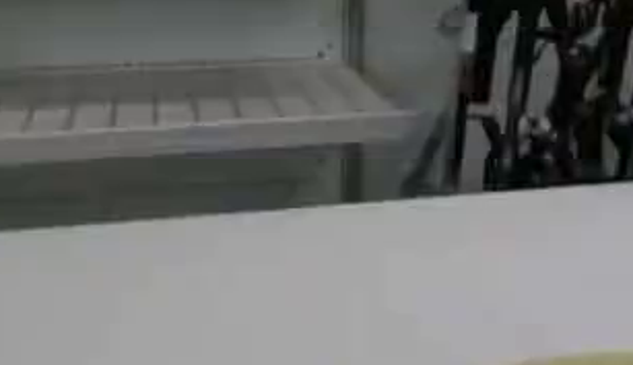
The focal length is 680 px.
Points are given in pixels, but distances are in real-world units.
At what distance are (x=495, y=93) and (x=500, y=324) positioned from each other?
2.841 feet

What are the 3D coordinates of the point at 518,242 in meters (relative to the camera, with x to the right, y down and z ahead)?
(0.133, 0.041, 0.456)

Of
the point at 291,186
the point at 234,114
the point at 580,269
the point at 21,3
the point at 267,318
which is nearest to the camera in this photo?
the point at 267,318

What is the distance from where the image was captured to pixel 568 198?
0.527 meters

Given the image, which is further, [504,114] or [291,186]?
[291,186]

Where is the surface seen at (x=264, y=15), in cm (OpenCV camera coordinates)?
(-9.6, -29.9, 126.3)

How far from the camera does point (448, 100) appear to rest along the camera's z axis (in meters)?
0.888

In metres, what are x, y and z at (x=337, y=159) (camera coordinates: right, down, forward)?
(0.038, -0.041, 1.346)

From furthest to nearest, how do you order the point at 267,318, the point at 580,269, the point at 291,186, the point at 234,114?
the point at 291,186, the point at 234,114, the point at 580,269, the point at 267,318

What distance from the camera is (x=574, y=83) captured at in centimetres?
103.8

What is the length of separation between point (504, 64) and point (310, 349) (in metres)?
0.930

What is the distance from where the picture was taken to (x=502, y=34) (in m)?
1.172

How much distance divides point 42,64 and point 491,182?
80.0 cm

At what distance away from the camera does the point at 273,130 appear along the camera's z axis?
92.5 cm

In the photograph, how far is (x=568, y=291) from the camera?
39.7 centimetres

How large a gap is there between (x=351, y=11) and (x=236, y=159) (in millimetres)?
343

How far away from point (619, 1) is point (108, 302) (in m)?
1.034

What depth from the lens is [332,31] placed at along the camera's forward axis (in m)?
1.293

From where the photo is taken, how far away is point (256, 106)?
102.9 centimetres

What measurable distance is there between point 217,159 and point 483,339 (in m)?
0.998

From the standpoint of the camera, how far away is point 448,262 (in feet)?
1.397

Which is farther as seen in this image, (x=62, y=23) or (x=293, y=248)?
(x=62, y=23)

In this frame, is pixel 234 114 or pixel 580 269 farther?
pixel 234 114
